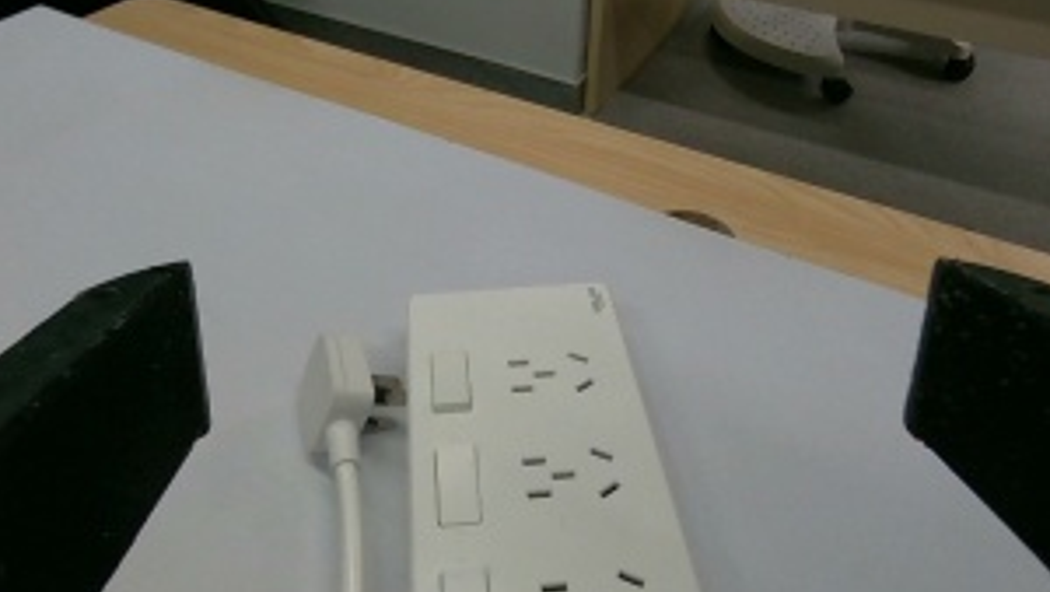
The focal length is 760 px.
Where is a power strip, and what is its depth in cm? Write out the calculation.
Location: (544, 502)
Opposite edges: (411, 474), (663, 470)
Span in the image = sqrt((663 - 411)^2 + (474 - 470)^2) = 252 px
True span ≈ 8.4 cm
Distance from the camera = focal length * true span / span in the image = 760 * 8.4 / 252 = 25.3 cm
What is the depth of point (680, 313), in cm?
34.6
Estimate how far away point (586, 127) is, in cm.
51.0
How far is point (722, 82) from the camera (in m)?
1.786
